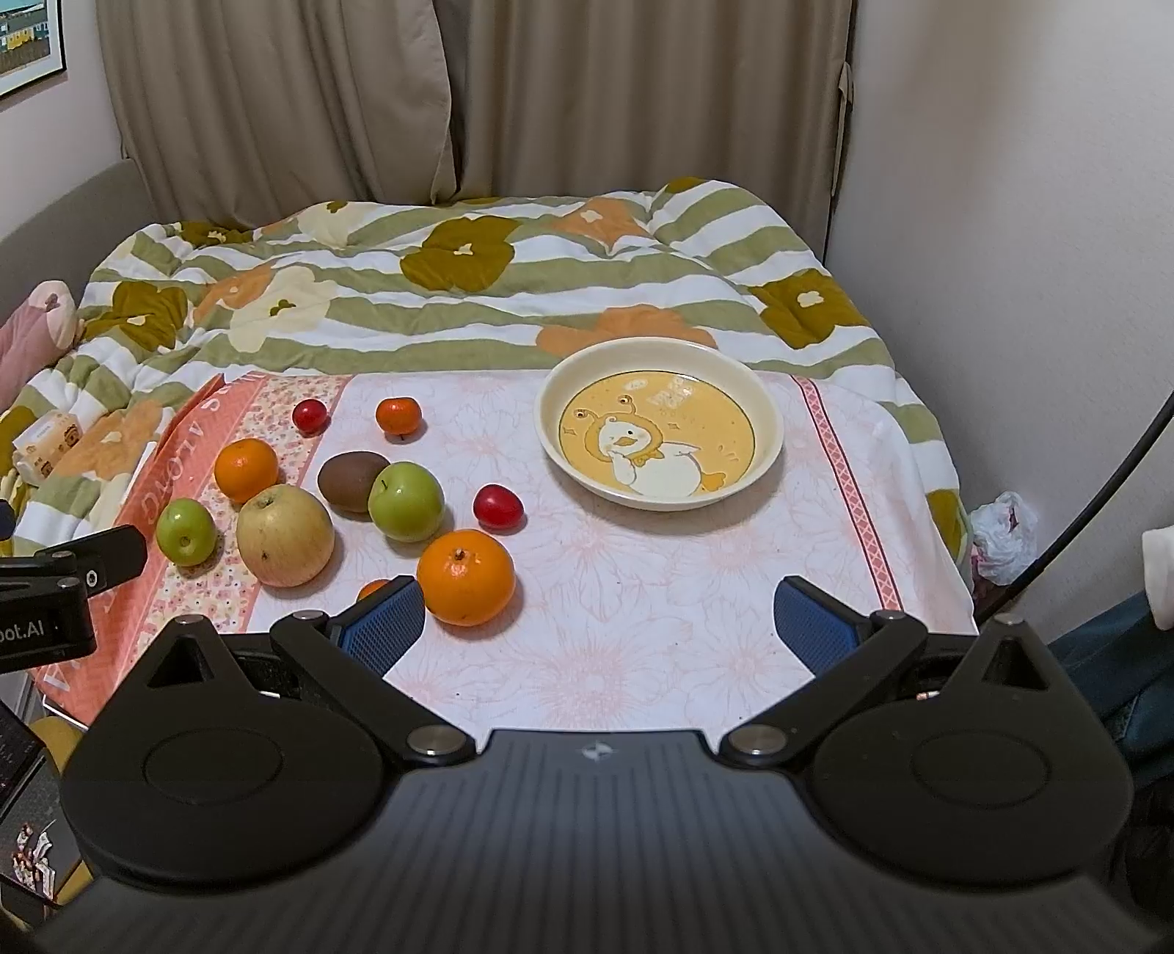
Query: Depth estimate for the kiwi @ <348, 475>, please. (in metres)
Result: I'd estimate 0.378 m.
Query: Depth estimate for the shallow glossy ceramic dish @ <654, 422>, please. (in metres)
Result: I'd estimate 0.459 m.
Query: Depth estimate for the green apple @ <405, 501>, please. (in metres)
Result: I'd estimate 0.348 m.
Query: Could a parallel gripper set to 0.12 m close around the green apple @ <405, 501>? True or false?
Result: true
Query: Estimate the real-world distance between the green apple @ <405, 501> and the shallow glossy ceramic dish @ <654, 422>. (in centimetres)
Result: It's about 21.5 cm.
